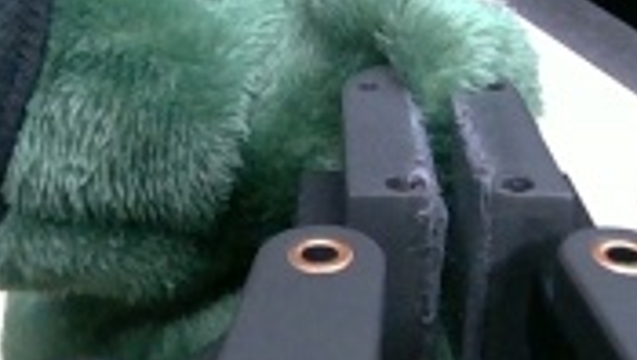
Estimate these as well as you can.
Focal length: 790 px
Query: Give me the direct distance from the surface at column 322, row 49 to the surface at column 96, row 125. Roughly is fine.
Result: 0.04 metres.
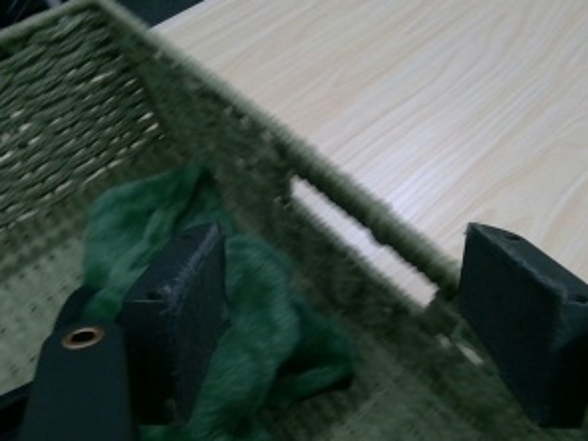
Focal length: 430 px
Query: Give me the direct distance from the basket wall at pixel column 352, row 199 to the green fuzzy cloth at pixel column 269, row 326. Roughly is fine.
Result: 0.06 metres.
